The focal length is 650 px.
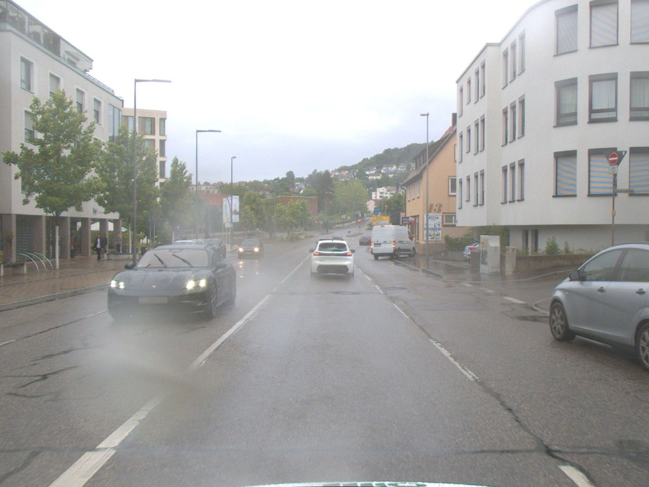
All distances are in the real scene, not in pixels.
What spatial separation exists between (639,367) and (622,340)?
2.03 ft

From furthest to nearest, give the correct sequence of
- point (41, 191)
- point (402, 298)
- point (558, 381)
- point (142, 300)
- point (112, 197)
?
point (112, 197)
point (41, 191)
point (402, 298)
point (142, 300)
point (558, 381)

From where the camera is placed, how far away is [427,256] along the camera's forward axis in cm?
4726

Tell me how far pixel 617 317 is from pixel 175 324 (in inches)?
302

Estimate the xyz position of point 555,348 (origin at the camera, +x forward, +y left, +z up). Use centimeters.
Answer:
(952, -338, -146)

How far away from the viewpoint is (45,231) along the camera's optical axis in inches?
1701

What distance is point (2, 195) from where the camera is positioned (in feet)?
127

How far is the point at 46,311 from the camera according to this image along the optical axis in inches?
580

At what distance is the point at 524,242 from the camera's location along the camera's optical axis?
3199 cm

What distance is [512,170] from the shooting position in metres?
32.1

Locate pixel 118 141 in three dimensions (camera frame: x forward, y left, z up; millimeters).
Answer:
(47945, 14970, 7036)

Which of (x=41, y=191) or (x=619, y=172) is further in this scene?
(x=41, y=191)

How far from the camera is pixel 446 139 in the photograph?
57159mm

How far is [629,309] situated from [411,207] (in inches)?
2289

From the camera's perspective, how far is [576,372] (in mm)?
7742

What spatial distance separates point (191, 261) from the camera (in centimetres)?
1276

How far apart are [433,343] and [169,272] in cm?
550

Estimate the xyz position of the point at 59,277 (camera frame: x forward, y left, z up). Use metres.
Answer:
(28.69, 11.47, -1.41)

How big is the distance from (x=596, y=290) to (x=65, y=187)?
29.4 metres

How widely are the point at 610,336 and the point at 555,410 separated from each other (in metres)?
3.46

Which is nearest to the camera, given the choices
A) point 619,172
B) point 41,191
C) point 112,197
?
point 619,172

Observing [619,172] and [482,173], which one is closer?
[619,172]
